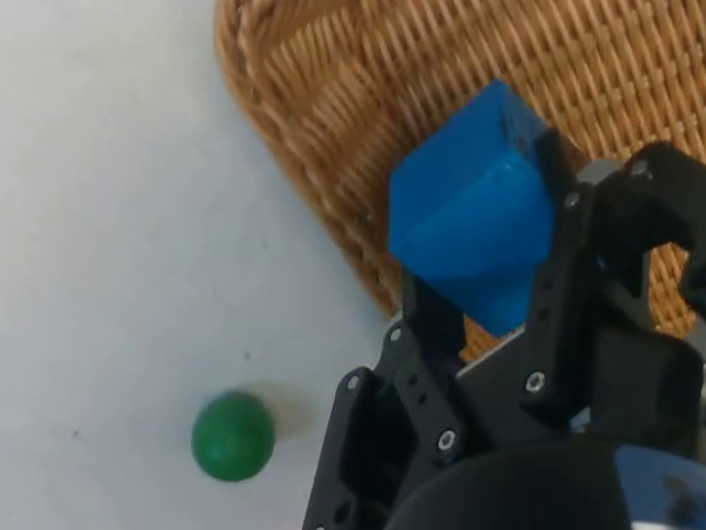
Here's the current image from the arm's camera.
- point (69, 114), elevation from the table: 0 millimeters
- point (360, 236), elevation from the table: 63 millimeters
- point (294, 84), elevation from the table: 44 millimeters
